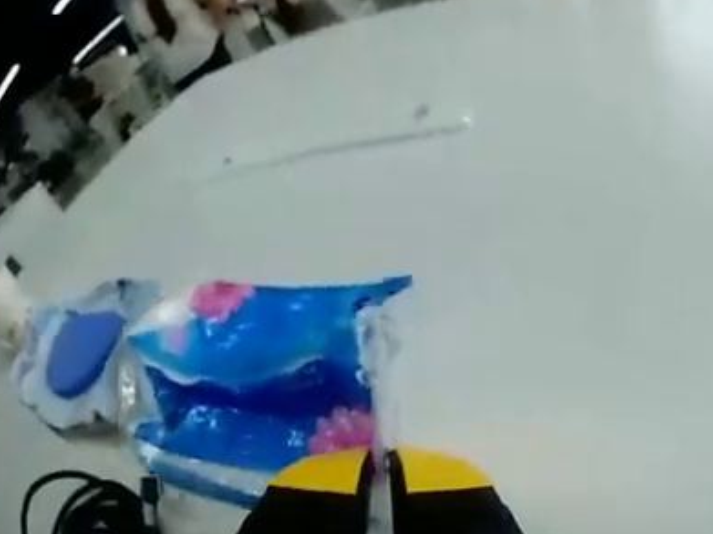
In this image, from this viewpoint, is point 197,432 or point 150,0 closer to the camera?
point 197,432

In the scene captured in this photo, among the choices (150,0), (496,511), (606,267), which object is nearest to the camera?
(496,511)

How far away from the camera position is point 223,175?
1.159 ft

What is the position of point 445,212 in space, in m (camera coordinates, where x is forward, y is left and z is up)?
(0.206, -0.049, 0.030)

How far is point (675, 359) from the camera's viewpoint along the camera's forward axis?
0.107 meters

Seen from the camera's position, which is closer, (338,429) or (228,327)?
(338,429)

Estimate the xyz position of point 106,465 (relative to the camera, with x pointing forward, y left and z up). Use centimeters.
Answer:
(16.6, 14.5, -11.4)

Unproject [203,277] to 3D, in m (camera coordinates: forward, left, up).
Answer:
(0.248, 0.104, -0.007)

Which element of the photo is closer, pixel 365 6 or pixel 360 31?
pixel 360 31

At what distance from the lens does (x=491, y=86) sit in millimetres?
295

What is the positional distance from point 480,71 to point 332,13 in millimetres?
2113

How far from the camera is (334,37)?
0.656m

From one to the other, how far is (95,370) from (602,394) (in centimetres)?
28.0

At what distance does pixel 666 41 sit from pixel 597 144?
27.9 centimetres

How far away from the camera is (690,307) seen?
0.116 metres

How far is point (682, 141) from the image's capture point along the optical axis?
0.574ft

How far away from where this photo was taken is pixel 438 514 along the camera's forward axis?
0.072 m

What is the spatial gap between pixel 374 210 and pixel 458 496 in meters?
0.176

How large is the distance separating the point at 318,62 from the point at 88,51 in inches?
184.37

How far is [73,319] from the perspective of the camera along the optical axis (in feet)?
0.864

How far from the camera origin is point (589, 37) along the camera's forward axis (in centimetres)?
32.2

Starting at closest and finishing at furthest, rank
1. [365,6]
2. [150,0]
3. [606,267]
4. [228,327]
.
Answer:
[606,267], [228,327], [150,0], [365,6]

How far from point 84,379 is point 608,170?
353 millimetres
